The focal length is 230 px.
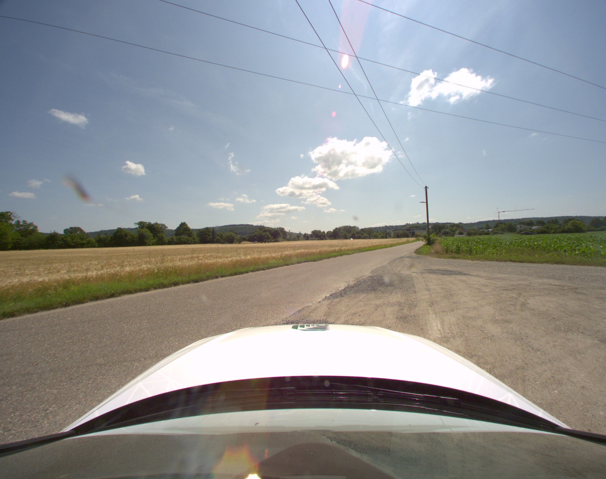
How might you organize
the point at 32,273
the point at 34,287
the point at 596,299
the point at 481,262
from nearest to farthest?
the point at 596,299 → the point at 34,287 → the point at 32,273 → the point at 481,262

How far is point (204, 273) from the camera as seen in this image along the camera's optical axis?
9921 millimetres

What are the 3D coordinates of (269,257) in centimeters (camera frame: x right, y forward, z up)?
(-226, 1345, -112)

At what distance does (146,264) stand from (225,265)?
3.21 m

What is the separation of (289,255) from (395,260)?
267 inches

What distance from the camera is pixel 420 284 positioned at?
6852 mm

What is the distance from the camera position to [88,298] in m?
5.55

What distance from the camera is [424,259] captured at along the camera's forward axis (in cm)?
1407

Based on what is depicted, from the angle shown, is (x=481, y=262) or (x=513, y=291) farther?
(x=481, y=262)

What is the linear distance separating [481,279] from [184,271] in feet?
35.8

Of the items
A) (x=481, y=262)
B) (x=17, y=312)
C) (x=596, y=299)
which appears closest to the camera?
(x=17, y=312)

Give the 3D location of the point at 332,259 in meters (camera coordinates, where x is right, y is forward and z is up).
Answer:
(1.71, 15.24, -1.43)

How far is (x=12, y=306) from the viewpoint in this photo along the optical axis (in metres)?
4.73

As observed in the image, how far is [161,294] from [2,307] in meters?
2.71

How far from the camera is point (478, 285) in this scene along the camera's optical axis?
6.81 m

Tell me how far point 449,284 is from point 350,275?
336 centimetres

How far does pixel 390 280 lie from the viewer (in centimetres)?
757

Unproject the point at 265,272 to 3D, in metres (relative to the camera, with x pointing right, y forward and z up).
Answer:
(-1.82, 9.94, -1.49)

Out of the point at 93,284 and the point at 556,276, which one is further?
the point at 556,276

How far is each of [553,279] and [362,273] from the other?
5953mm

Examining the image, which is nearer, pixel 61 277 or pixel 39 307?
pixel 39 307

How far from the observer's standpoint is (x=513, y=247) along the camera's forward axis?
14.8m

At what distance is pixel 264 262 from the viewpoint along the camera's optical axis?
43.6 ft
